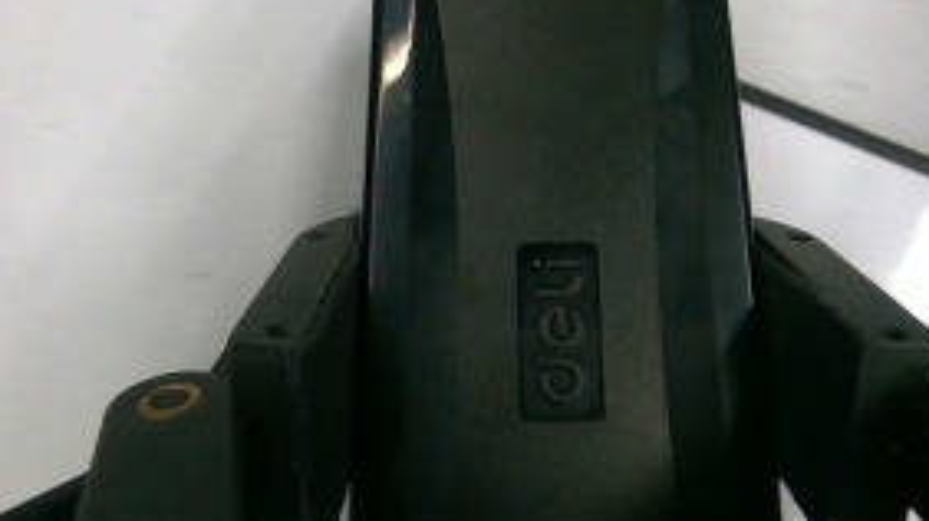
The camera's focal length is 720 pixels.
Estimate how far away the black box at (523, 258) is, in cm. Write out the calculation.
Physical size ≈ 4.3 cm
Opposite edges: (367, 258), (746, 258)
Apparent size = 746 - 367 = 379 px
Depth = focal length * physical size / apparent size = 720 * 4.3 / 379 = 8.2 cm
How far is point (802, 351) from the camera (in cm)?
7.3
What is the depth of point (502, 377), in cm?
7.8
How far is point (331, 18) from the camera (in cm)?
14.3
